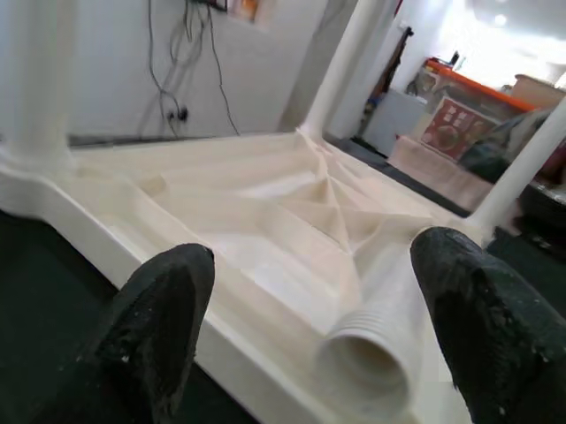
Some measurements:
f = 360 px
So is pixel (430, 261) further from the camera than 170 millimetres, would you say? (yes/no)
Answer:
no
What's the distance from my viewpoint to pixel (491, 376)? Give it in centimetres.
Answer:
That's 6.7 centimetres.
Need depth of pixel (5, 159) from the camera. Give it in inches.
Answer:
9.4 inches or so.
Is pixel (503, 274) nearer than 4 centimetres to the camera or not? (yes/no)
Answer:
no
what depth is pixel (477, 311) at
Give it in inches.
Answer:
Looks like 2.8 inches.
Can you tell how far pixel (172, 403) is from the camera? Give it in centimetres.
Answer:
7.5 centimetres or so.
